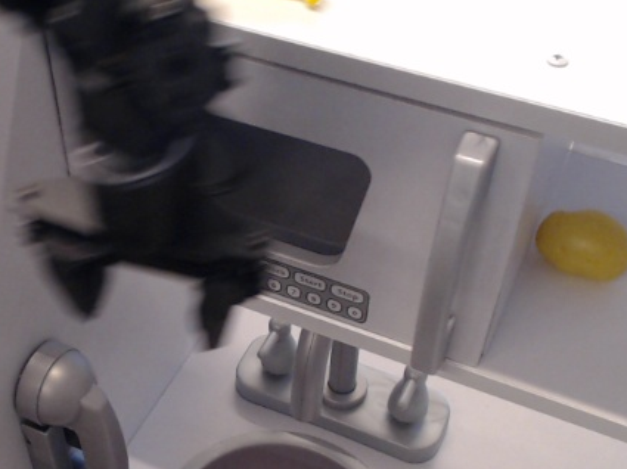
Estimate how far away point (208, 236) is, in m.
0.339
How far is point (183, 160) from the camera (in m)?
0.338
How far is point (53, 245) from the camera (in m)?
0.357
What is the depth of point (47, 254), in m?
0.361
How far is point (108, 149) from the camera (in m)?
0.300
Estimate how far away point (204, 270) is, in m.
0.352
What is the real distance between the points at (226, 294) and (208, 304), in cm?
1.3
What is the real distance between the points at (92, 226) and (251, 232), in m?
0.061
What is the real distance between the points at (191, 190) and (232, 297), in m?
0.045
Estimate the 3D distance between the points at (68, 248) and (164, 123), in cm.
9.6
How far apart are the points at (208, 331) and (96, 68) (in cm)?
13.9
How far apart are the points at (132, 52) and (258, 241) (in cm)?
10.6
